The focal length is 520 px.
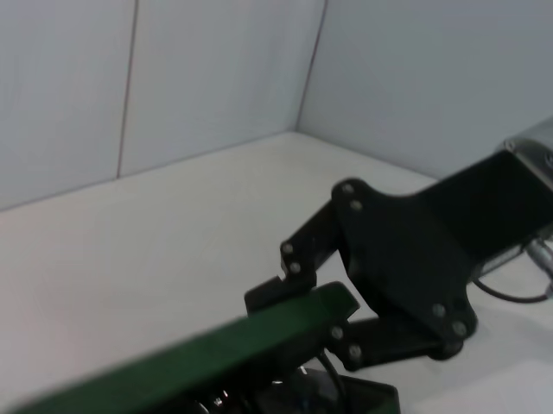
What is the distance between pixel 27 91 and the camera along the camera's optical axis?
368mm

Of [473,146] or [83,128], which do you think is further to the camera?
[473,146]

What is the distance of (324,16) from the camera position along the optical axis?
736mm

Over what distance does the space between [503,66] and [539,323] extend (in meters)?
0.379

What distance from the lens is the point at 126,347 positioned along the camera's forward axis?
11.49 inches

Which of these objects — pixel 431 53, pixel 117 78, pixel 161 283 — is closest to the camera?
pixel 161 283

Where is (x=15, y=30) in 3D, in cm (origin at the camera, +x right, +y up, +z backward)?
(-16.3, 11.5, -34.0)

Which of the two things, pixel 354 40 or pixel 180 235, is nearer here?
pixel 180 235

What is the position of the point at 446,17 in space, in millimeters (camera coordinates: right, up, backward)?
(224, 245, -678)

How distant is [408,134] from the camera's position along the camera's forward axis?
29.34 inches

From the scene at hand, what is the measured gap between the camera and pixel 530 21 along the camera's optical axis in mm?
640

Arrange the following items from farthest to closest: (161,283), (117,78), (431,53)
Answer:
1. (431,53)
2. (117,78)
3. (161,283)

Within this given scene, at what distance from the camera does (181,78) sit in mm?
514

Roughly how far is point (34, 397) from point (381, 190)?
0.479 meters

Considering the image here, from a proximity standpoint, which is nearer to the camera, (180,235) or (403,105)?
(180,235)

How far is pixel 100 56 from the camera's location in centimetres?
41.3

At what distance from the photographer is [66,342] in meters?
0.285

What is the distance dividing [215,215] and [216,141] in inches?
6.85

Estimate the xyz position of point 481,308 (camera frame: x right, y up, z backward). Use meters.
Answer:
(0.165, -0.078, -0.417)

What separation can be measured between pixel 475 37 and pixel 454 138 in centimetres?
13.1

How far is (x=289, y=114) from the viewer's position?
30.78 inches

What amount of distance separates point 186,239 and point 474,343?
225mm

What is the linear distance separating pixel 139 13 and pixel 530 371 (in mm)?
393
